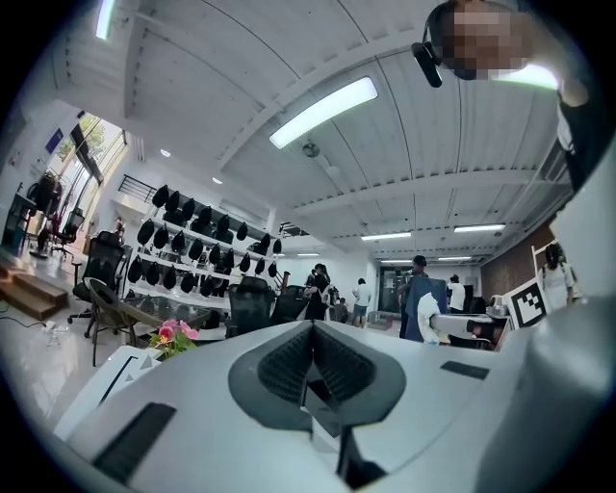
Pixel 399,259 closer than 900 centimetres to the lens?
yes
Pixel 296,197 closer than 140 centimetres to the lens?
no
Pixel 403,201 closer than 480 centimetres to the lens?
yes
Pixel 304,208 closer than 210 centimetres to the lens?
no
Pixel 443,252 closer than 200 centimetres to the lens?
no
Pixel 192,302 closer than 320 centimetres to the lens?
yes
